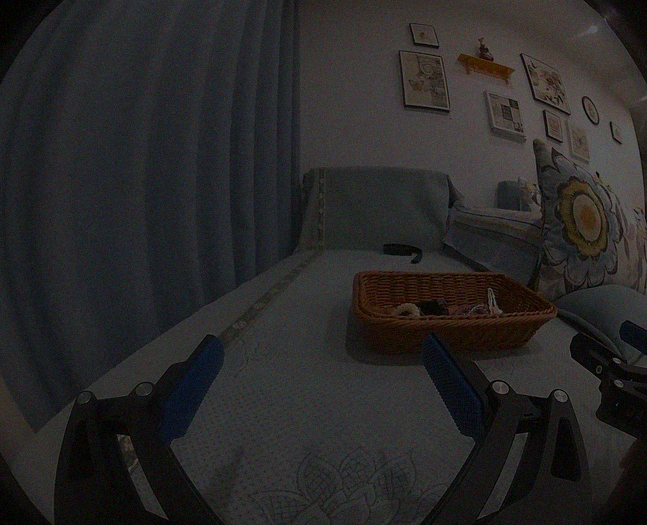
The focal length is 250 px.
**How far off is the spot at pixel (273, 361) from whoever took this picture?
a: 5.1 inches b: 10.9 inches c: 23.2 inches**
b

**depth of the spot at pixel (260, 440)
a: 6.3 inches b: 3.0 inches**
a

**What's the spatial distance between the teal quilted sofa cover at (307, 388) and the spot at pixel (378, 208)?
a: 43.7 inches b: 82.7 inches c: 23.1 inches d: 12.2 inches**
a

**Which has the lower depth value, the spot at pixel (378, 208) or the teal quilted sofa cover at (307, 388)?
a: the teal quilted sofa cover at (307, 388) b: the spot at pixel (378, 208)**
a

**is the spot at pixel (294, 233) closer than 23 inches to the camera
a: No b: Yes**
a

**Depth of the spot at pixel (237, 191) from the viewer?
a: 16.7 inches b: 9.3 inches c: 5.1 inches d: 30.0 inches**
d

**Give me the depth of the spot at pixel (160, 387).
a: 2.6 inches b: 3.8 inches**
a

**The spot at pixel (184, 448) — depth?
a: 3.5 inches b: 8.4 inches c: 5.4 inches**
c

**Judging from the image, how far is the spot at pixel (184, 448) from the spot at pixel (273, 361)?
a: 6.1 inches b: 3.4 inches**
a

